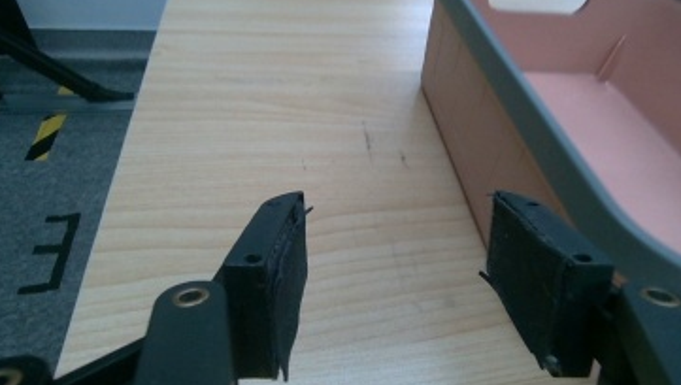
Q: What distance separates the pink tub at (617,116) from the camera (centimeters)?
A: 31.5 cm.
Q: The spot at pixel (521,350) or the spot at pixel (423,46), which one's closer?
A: The spot at pixel (521,350).
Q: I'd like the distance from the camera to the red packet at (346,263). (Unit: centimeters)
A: Not visible.
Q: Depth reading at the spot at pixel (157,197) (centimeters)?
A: 22.7 cm.
